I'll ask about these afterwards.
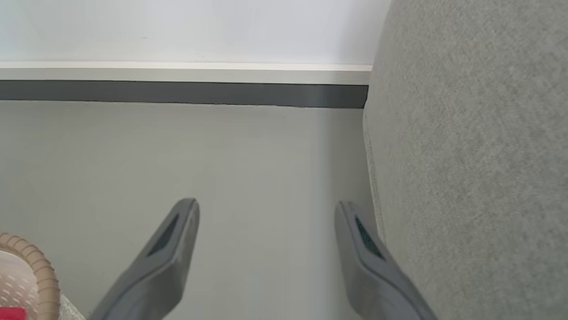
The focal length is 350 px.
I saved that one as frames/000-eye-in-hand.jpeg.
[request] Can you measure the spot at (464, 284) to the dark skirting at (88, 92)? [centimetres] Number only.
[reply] 55.7
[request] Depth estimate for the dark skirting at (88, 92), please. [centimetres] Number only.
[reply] 51.8
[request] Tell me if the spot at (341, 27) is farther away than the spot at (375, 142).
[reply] Yes
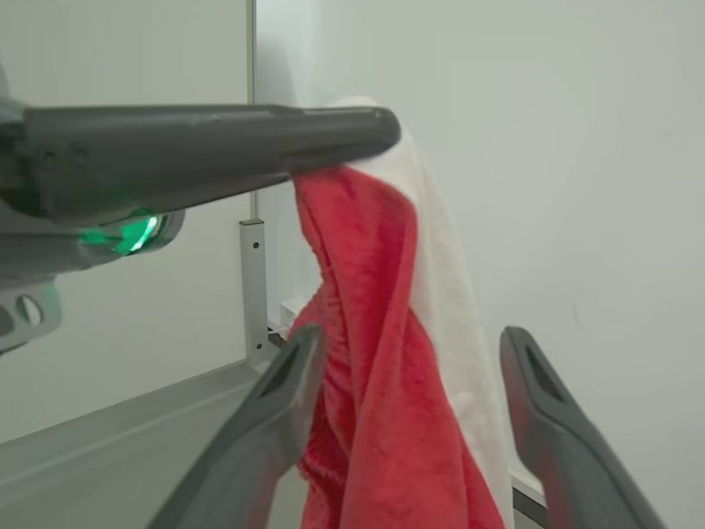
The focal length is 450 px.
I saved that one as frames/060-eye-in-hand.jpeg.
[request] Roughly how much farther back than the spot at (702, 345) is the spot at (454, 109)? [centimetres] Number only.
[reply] 23.0
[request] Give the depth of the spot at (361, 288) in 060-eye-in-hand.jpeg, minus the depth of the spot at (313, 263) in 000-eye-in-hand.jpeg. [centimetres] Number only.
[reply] -26.4
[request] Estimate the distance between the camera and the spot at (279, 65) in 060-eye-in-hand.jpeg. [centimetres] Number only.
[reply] 101.4
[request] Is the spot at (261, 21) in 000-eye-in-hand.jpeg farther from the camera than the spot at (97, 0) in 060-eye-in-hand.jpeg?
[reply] No
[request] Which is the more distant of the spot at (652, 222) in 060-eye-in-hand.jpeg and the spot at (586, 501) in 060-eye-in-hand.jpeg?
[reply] spot at (652, 222) in 060-eye-in-hand.jpeg
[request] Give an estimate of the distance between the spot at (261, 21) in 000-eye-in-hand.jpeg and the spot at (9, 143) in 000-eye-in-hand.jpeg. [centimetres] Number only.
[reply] 38.5
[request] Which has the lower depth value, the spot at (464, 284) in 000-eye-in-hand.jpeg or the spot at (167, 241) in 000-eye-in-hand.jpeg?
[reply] spot at (167, 241) in 000-eye-in-hand.jpeg
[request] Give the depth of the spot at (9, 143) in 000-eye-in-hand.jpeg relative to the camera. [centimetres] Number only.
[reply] 45.8
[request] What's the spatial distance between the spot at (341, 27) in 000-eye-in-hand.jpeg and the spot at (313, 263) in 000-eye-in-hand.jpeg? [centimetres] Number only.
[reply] 29.5
